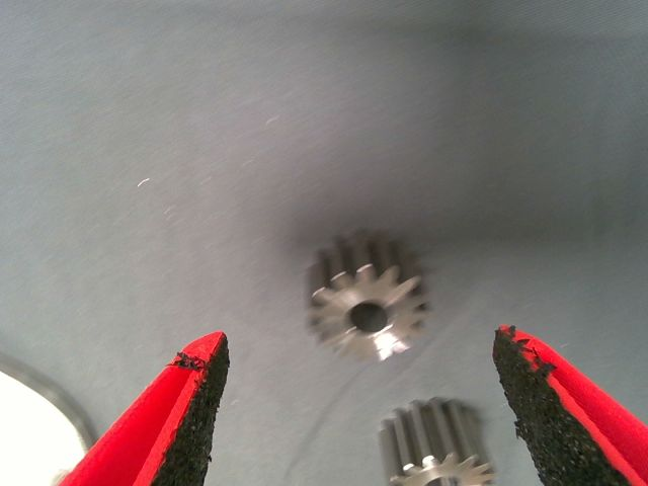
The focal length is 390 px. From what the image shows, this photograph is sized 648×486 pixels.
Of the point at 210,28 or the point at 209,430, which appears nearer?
the point at 209,430

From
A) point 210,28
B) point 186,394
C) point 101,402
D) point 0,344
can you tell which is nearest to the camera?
point 186,394

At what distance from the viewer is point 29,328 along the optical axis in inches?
6.13

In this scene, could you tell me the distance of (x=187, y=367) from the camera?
7.5 centimetres

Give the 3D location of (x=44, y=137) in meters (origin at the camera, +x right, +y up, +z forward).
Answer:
(-0.090, 0.031, 0.121)

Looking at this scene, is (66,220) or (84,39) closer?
(84,39)

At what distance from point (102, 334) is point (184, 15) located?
127mm

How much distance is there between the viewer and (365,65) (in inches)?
4.49

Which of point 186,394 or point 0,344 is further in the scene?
point 0,344

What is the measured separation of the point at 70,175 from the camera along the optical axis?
0.127 meters

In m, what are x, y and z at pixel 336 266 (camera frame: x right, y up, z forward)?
(0.002, -0.010, 0.130)

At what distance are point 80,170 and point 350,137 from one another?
0.089 m

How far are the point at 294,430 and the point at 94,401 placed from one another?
9.6cm

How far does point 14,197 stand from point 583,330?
0.231 metres

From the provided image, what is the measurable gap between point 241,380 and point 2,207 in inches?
4.52

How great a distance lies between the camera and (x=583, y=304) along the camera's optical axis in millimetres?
164

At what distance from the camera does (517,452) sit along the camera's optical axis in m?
0.220

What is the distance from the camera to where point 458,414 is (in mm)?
191

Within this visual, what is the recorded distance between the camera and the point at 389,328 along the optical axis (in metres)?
0.135

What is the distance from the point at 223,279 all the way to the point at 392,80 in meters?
0.094

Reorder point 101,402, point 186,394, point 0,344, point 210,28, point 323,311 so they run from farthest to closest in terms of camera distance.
point 101,402 → point 0,344 → point 323,311 → point 210,28 → point 186,394

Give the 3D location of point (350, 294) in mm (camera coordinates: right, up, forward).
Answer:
(7, -18, 126)

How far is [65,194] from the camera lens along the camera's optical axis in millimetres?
130
